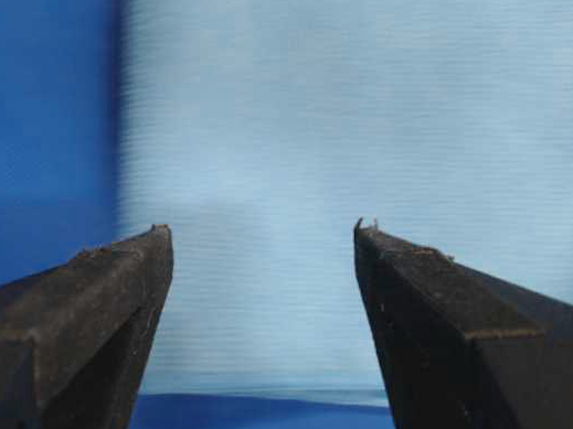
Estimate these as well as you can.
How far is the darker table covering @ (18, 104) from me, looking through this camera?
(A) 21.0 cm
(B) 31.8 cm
(A) 21.0 cm
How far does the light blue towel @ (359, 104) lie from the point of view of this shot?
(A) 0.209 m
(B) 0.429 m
(A) 0.209 m
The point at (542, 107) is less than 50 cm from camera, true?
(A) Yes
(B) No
(A) Yes
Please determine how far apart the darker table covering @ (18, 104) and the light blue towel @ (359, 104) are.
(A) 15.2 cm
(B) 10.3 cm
(B) 10.3 cm
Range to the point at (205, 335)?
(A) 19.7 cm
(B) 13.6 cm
(A) 19.7 cm
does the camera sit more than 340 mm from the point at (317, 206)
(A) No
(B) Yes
(A) No
